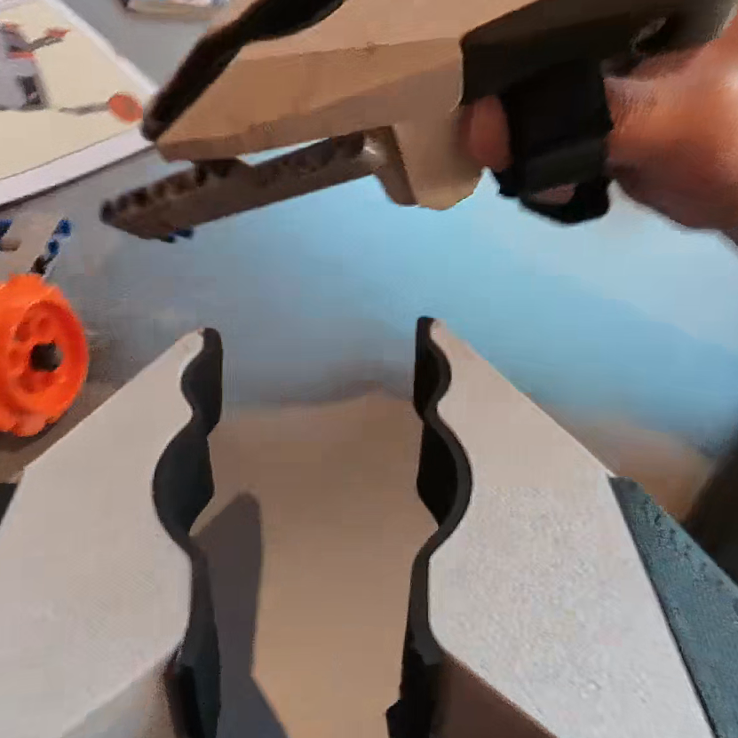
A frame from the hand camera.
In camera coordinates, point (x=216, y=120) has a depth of 5.8 inches.
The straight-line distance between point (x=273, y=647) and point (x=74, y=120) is 7.6 inches.
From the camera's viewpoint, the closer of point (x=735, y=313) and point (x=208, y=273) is point (x=208, y=273).
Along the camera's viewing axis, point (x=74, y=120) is 9.9 inches out.
